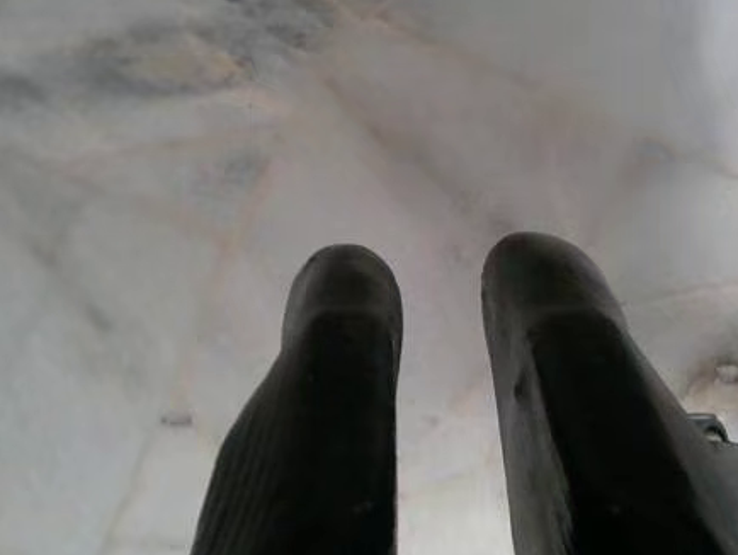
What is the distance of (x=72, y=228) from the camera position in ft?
2.314

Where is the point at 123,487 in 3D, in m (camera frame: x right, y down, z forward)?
(-0.247, 0.211, 0.716)

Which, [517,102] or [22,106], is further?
[22,106]

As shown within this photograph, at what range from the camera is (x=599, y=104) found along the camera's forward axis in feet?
2.055

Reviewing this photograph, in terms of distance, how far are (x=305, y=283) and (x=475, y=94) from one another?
56.9 centimetres

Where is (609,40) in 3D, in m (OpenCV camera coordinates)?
(0.222, -0.219, 0.622)

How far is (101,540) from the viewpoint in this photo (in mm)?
723

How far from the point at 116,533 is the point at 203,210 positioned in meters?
0.339

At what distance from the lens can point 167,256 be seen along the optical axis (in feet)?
2.272

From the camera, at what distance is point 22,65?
718 mm

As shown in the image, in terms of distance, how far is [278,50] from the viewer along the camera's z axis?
66.4cm

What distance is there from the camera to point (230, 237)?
68.2cm

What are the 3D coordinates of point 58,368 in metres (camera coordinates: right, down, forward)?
(-0.314, 0.091, 0.717)

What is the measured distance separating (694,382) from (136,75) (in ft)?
1.996

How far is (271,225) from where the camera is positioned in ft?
2.218

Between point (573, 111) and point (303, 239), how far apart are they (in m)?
0.282

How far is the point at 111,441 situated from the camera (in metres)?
0.715

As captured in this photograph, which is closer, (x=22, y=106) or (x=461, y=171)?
(x=461, y=171)

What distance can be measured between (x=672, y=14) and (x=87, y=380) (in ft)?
2.186

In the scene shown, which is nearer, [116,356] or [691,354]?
[691,354]

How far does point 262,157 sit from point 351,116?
0.095 meters
